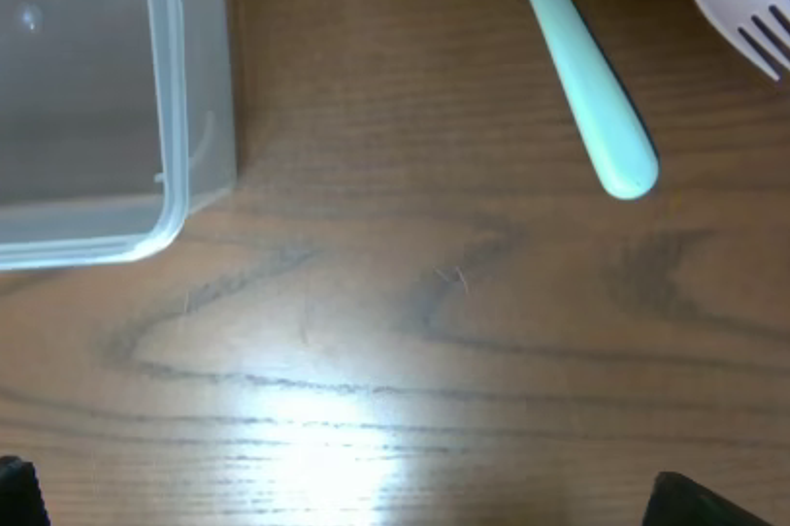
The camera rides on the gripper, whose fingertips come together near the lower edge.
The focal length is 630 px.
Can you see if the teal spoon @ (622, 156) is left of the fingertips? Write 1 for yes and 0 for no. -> 0
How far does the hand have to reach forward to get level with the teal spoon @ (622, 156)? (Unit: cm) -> Around 16.9 cm forward.
